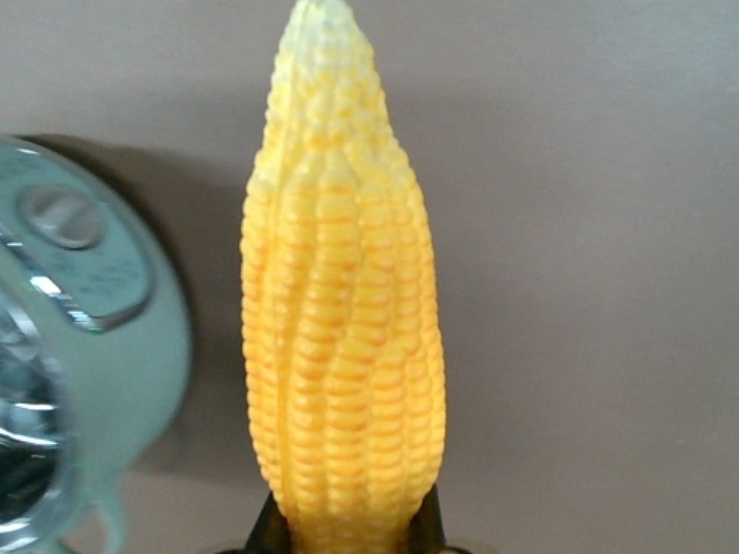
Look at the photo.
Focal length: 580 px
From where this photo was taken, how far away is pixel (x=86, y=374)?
0.302m

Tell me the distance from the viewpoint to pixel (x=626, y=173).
0.321m

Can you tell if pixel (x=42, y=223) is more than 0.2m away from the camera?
yes

